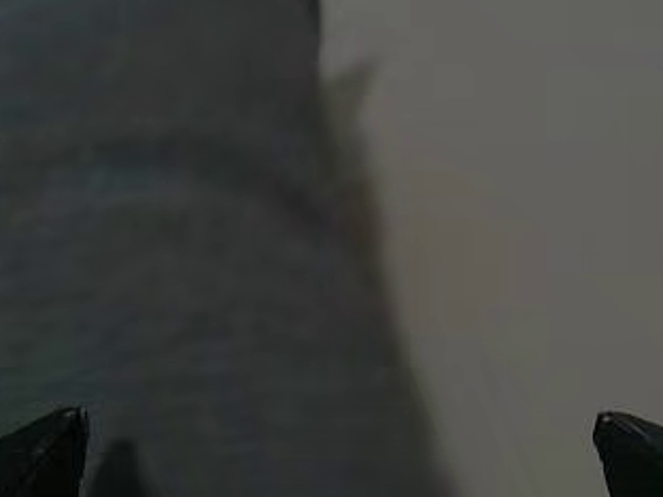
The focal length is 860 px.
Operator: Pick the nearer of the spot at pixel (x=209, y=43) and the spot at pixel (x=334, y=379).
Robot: The spot at pixel (x=334, y=379).
